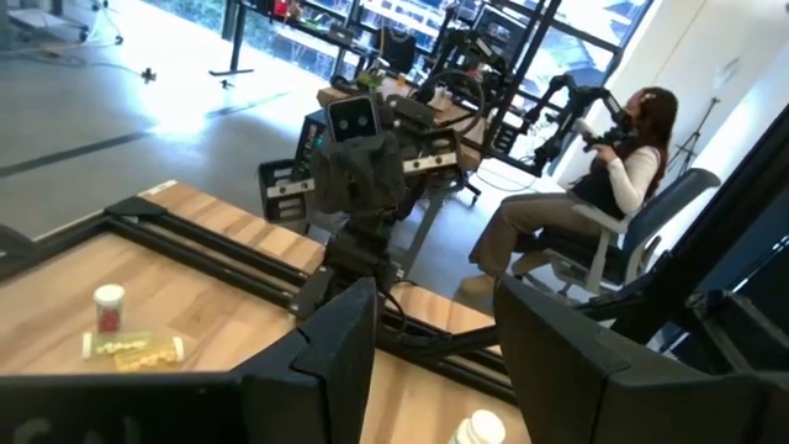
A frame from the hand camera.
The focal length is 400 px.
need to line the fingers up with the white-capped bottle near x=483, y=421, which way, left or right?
right
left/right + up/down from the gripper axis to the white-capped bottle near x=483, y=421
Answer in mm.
82 mm to the right / 292 mm down
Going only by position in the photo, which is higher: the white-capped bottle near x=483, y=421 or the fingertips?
the fingertips
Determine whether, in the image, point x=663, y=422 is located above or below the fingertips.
below
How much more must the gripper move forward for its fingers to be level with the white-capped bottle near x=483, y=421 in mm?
approx. 238 mm
